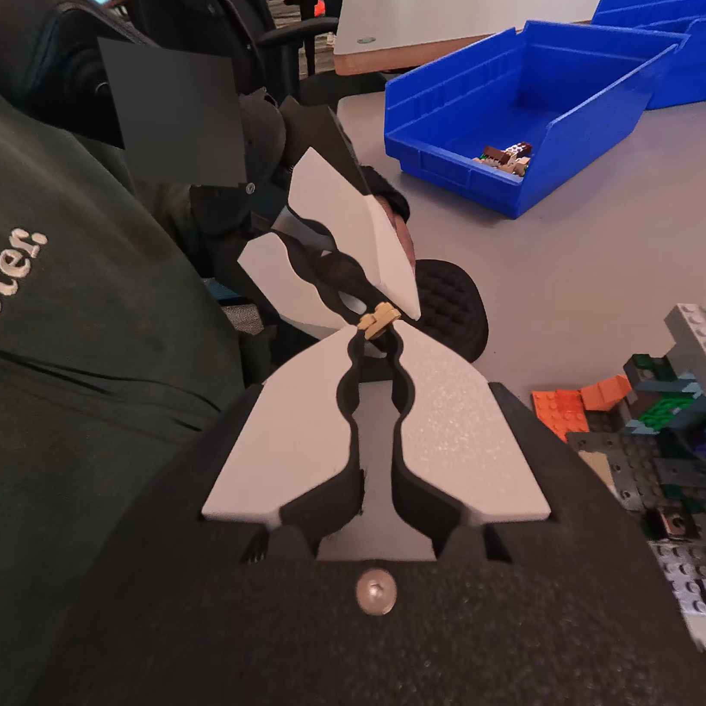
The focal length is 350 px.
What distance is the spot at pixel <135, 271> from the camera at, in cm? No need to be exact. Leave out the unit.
22
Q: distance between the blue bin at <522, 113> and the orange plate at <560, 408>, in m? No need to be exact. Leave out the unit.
0.52
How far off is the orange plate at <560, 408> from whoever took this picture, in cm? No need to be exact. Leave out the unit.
24
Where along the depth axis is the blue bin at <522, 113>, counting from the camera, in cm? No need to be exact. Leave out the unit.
52
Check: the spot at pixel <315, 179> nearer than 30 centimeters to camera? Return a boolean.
True
